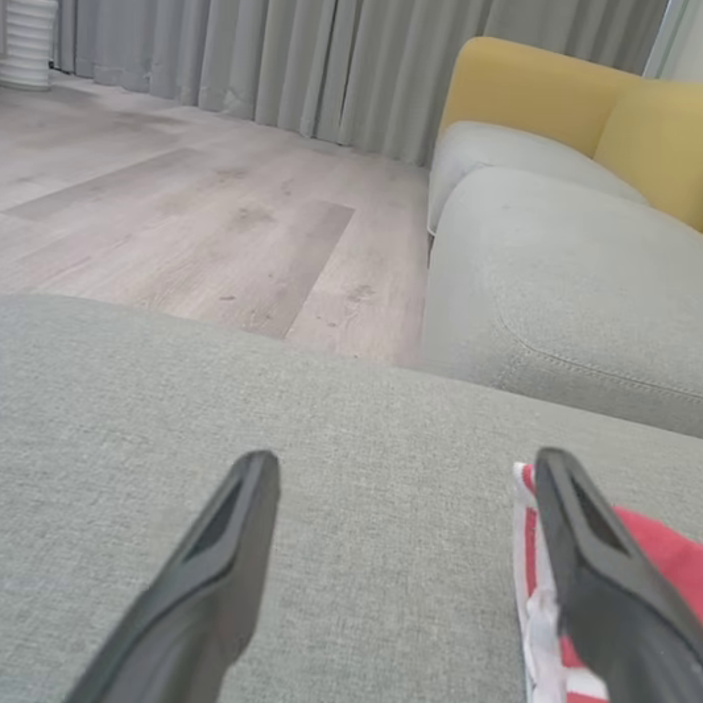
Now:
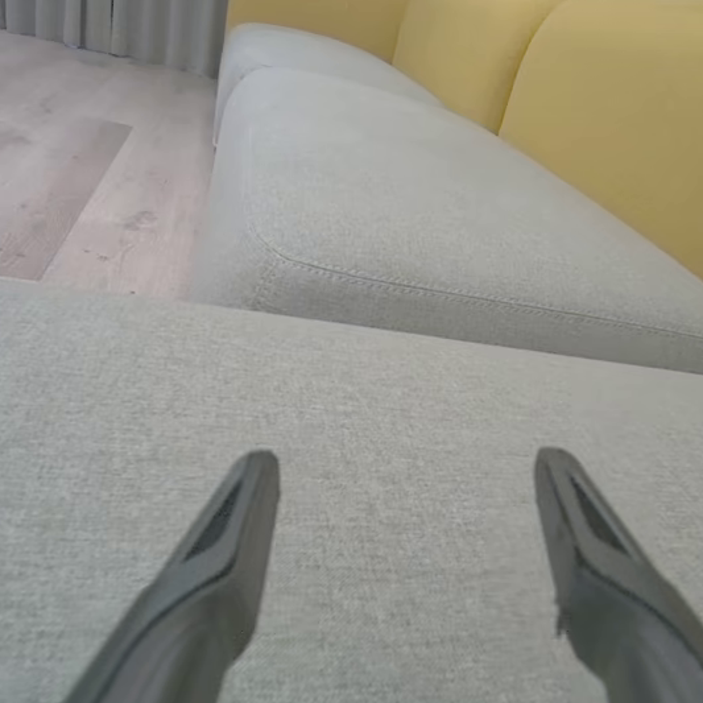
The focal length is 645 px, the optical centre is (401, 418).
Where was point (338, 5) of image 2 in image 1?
[547, 105]
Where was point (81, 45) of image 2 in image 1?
[313, 135]
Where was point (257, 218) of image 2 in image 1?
[505, 311]
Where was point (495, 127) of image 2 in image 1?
[701, 226]
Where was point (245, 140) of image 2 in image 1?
[481, 237]
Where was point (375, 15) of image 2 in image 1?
[582, 114]
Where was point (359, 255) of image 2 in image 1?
[596, 351]
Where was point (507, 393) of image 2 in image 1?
out of view
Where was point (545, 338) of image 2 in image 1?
out of view
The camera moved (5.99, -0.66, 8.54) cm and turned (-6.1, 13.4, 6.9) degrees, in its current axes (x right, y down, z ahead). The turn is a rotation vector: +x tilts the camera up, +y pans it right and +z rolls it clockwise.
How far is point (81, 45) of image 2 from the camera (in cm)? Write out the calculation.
In image 1: (313, 135)
Lens distortion: too large to triangulate
Depth ~ 295.4 cm
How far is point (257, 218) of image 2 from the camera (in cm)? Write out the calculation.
In image 1: (505, 311)
Lens distortion: small
Without the rotation = (505, 311) rotated by (6.1, -13.4, -6.9) degrees = (336, 237)
Parallax in x = 336 - 257 = 79 px
Pixels from centre = 336 - 401 = -65 px
Depth = (focal length * move right - pixels from centre * move ahead) / parallax = (645 * 5.99 - (-65) * 8.54) / 79 = (3863.55 - (-555.1)) / 79 = 4418.65 / 79 = 55.9 cm
